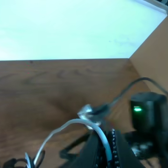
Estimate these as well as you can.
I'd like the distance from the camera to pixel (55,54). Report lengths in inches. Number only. 27.5
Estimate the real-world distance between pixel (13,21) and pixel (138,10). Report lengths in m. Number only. 0.518
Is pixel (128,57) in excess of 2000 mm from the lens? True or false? false
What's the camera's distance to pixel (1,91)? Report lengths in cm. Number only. 53.6
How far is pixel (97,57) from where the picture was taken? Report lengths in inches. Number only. 34.1
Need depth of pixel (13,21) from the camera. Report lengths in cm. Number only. 49.7
